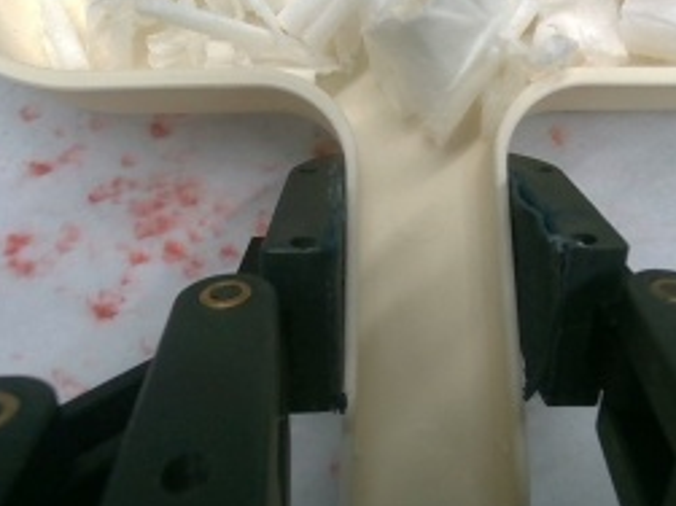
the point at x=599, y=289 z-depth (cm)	7.0
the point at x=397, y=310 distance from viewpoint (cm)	9.8
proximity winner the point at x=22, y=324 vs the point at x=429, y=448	point at x=429, y=448
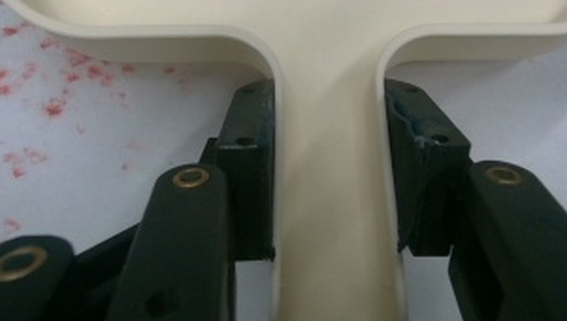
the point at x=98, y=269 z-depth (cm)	6.5
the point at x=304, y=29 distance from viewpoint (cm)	11.1
